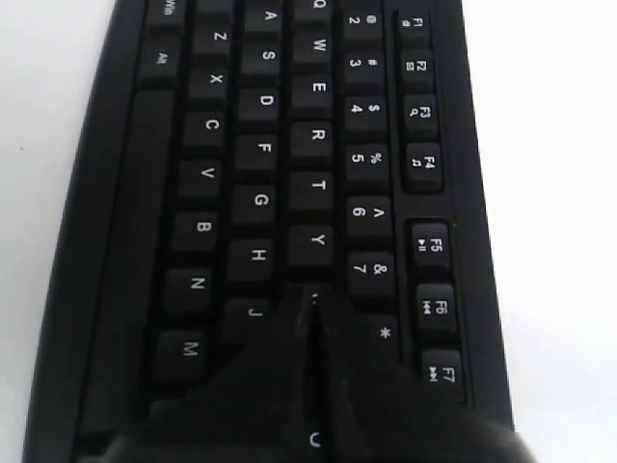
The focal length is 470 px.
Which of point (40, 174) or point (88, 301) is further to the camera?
point (40, 174)

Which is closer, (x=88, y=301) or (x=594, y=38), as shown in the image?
(x=88, y=301)

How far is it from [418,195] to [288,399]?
0.346 ft

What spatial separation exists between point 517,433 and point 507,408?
0.71 inches

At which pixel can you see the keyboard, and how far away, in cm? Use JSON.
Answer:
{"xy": [262, 145], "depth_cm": 16.6}

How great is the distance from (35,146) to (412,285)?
15.5 centimetres

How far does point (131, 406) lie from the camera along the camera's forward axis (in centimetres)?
13.9

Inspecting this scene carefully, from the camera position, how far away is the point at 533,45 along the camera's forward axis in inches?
7.70

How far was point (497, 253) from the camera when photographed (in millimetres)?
168

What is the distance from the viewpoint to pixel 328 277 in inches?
5.87

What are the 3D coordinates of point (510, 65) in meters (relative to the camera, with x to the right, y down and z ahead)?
(0.081, -0.059, 0.193)

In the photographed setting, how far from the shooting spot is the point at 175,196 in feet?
0.54

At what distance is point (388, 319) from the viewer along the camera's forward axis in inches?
5.63

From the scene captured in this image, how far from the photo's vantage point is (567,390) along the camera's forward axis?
0.504 feet

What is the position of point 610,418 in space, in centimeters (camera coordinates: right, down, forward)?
(9.5, 6.5, 15.1)

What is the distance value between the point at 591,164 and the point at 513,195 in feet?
0.11

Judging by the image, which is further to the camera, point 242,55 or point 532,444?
point 242,55

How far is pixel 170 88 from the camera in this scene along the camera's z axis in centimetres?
17.8
